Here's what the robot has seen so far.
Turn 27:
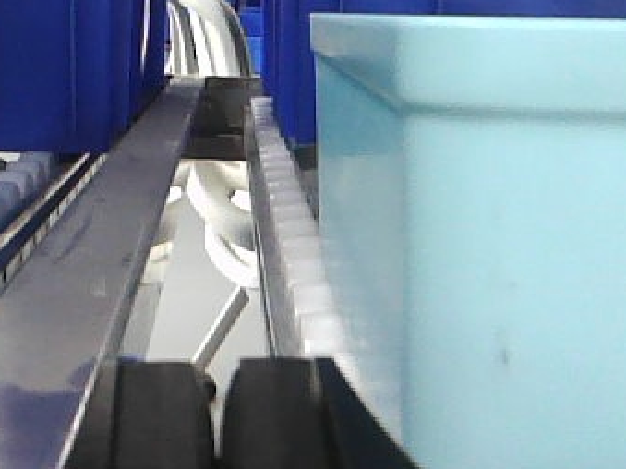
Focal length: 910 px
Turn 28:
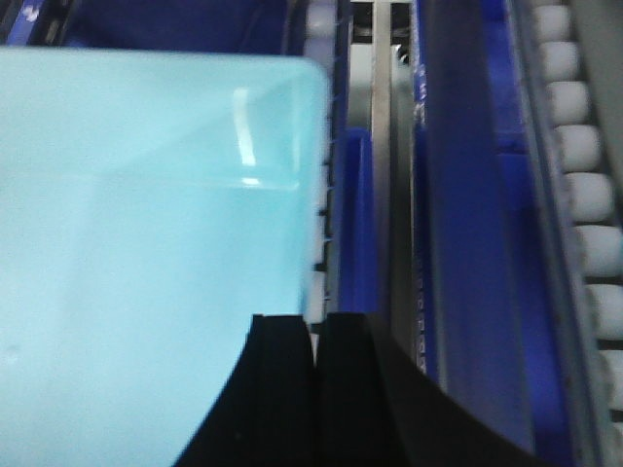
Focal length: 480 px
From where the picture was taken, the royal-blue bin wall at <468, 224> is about 10.6 inches away.
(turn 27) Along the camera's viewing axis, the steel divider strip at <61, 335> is 11.5 inches out.
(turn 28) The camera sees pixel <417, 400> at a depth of 3.3 inches.
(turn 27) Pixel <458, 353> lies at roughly 8.9 inches from the camera.
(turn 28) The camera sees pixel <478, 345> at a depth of 9.5 inches.
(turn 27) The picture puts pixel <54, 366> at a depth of 10.7 inches.
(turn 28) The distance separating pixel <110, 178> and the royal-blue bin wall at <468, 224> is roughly 7.8 inches.
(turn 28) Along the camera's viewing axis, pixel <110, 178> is 10.4 inches out.
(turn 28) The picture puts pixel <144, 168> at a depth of 10.2 inches.
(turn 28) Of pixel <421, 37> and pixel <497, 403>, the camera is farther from pixel <421, 37>.
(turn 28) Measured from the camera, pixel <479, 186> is 11.0 inches away.
